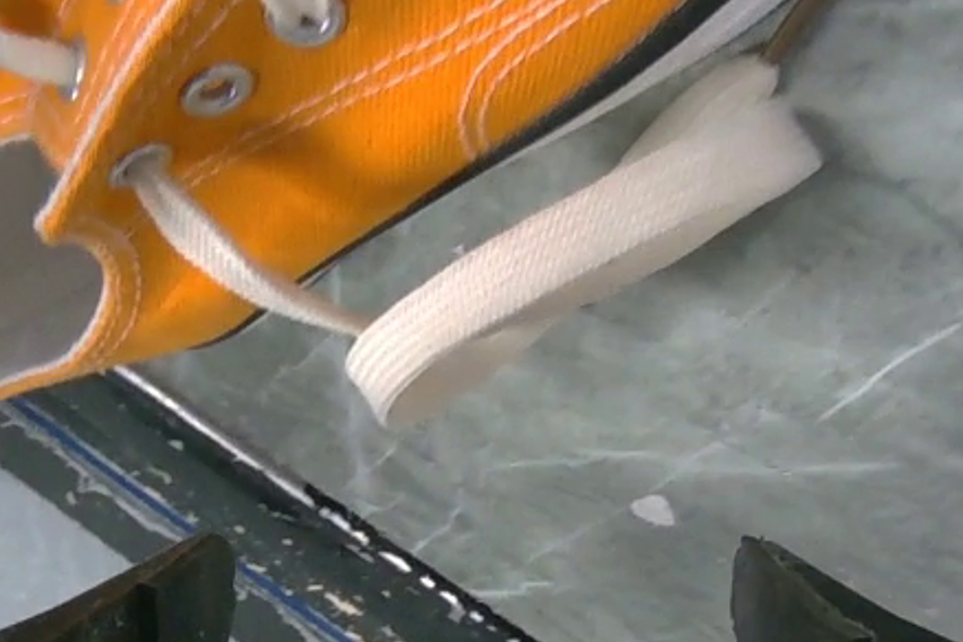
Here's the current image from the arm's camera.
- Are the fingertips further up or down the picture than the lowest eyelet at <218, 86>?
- down
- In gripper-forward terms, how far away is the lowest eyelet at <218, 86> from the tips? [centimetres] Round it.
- 3 centimetres
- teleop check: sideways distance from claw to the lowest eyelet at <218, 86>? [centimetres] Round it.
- left: 3 centimetres
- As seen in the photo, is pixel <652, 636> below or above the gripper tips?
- below
